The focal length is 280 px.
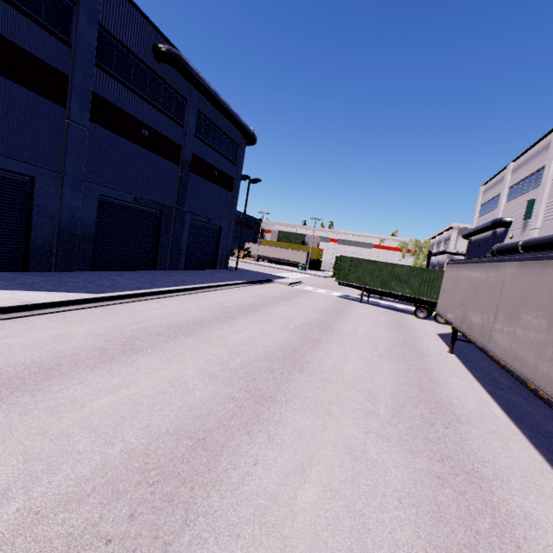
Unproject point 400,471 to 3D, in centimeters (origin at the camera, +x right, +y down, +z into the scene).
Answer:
(196, 309, 438)

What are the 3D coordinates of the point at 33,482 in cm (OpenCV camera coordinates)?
(-284, 240, 323)

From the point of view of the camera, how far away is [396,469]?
173 inches

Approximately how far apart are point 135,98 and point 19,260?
1104 cm

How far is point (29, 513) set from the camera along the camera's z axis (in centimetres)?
289

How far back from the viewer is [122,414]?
464cm

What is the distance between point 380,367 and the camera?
880cm

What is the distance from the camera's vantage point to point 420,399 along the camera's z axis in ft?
23.0

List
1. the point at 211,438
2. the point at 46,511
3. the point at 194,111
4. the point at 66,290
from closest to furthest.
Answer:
the point at 46,511 < the point at 211,438 < the point at 66,290 < the point at 194,111

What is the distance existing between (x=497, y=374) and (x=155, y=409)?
37.5 ft

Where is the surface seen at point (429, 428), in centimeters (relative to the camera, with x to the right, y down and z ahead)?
(320, 316, 577)

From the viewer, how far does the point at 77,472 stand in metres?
3.45

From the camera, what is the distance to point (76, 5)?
42.1 feet

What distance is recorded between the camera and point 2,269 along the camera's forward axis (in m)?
12.4

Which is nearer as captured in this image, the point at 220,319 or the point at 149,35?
the point at 220,319

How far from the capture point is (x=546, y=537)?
3.61 metres

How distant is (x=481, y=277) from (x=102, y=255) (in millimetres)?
18980

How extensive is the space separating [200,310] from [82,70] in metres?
13.1

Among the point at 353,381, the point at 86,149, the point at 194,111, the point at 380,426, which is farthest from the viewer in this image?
the point at 194,111

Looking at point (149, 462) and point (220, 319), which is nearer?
point (149, 462)

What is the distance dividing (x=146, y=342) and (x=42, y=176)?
1100 centimetres

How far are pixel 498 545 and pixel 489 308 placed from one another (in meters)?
6.48

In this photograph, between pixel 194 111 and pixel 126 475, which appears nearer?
pixel 126 475
